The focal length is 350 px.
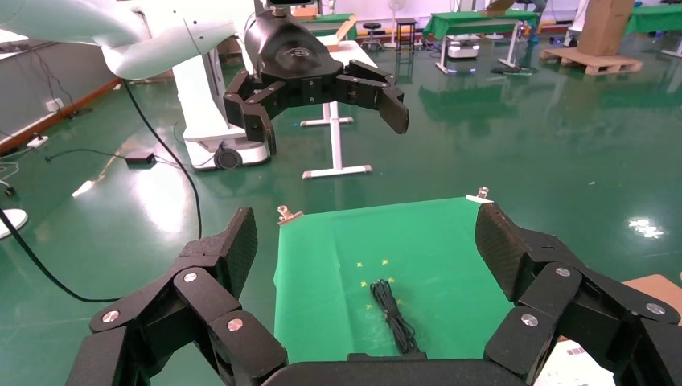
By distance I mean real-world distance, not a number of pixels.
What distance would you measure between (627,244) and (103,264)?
1278 mm

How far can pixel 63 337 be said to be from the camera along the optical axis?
0.666m

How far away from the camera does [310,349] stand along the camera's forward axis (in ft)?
2.062

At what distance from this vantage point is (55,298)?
74.6cm

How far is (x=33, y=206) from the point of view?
1080 millimetres

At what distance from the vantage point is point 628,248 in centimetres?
83.4

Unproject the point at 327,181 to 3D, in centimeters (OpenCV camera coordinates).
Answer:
(-5.2, -5.2, 117.2)

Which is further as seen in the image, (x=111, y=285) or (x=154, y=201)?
(x=154, y=201)

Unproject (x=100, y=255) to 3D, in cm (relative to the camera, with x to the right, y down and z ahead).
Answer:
(-60.9, 14.7, 87.4)

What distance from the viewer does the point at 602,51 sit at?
244.5cm

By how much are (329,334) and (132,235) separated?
0.632 m

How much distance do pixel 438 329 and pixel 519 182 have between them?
2.226 ft

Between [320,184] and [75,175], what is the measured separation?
2.912 ft

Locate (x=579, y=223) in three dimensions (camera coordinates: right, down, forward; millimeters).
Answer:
(626, 69, 922)

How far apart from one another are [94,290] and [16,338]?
141mm

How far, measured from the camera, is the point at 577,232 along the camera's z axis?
0.887m

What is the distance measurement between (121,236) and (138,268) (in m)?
0.176

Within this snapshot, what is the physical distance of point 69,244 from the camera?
91.7 cm

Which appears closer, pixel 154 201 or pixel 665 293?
pixel 665 293

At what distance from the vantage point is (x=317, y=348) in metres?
0.628
